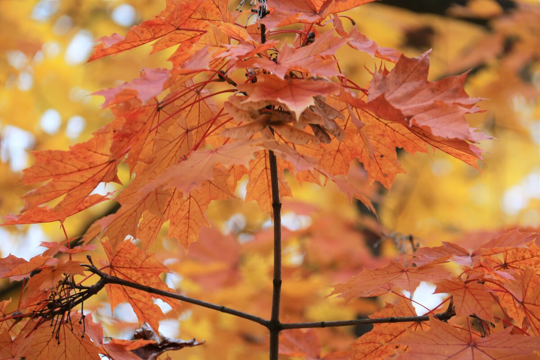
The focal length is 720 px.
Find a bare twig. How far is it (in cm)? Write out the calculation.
Position in the image: (177, 297)
Edges: (88, 269), (267, 321)
Size in pixels = √((267 − 88)² + (321 − 269)²) = 186 px
True size ≈ 19.2 cm
Depth = focal length × true size / size in pixels = 720 × 19.2 / 186 = 74.3 cm
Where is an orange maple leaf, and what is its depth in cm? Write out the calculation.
Position in the image: (389, 279)
Edges: (330, 294), (449, 272)
Size in pixels = √((449 − 330)² + (294 − 272)²) = 121 px
True size ≈ 11.9 cm
Depth = focal length × true size / size in pixels = 720 × 11.9 / 121 = 70.8 cm
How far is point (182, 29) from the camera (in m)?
0.73
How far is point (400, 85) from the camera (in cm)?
68.3
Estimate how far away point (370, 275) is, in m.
0.73
